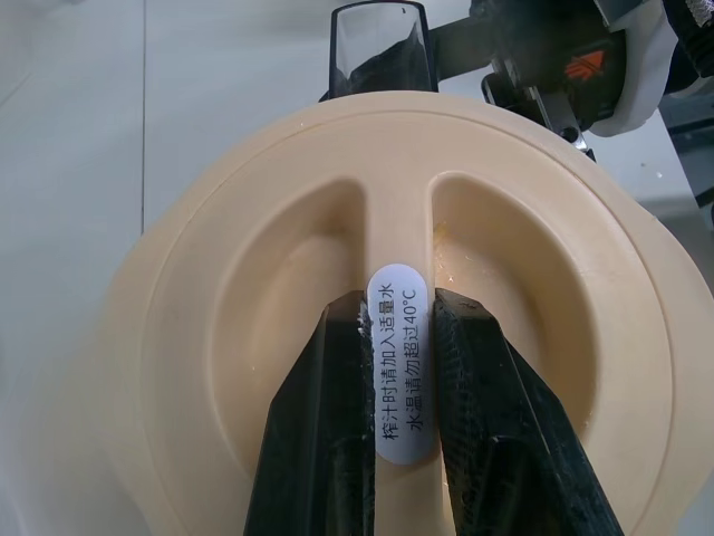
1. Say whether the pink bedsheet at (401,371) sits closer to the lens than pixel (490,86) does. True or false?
pink bedsheet not visible
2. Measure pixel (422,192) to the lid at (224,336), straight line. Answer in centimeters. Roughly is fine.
6
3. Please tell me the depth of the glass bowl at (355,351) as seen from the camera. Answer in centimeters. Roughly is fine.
no glass bowl in this image
